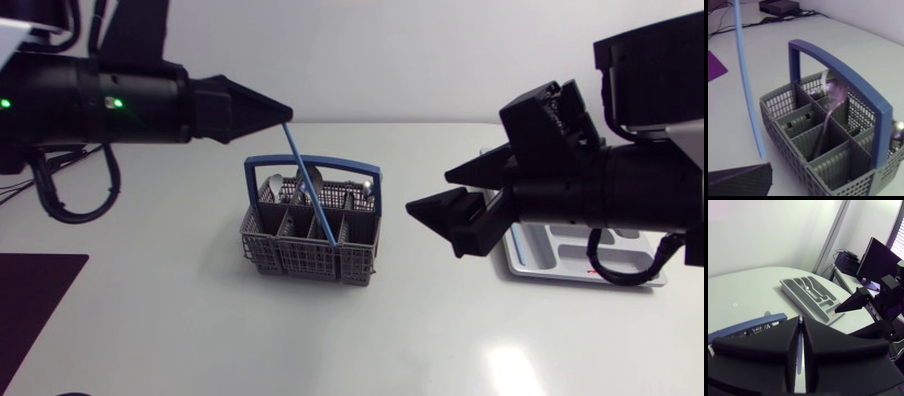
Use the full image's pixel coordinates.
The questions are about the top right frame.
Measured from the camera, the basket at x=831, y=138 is 13.7 in away.
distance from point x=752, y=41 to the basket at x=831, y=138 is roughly 26.0 in
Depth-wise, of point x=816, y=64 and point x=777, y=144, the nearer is point x=777, y=144.
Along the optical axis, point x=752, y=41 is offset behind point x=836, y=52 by 5.6 in.
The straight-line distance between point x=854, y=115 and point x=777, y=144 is 5.7 in.
